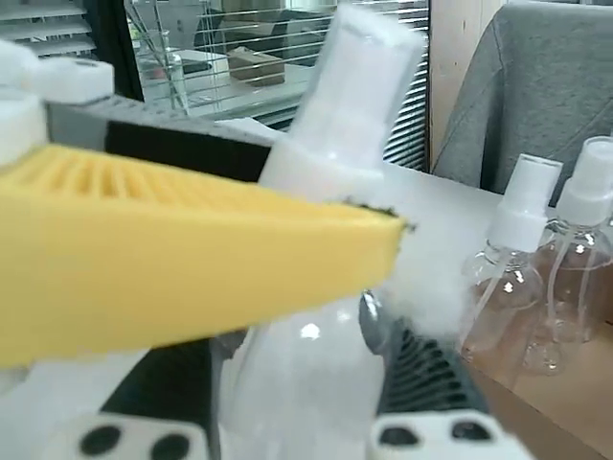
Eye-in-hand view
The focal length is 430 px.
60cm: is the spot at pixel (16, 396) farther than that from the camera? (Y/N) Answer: N
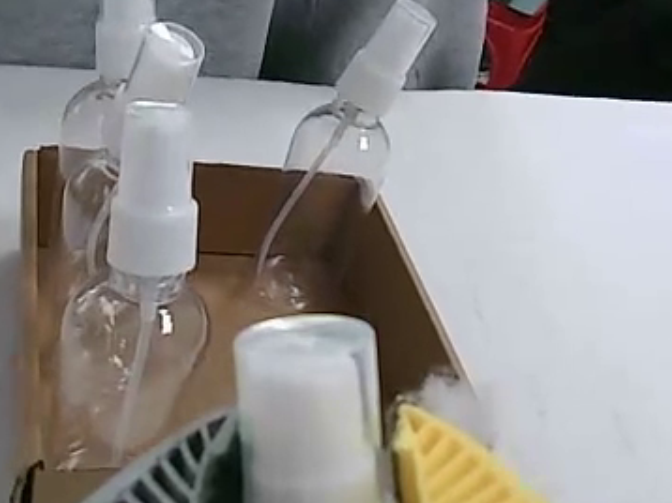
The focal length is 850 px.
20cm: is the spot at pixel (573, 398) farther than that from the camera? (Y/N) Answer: Y
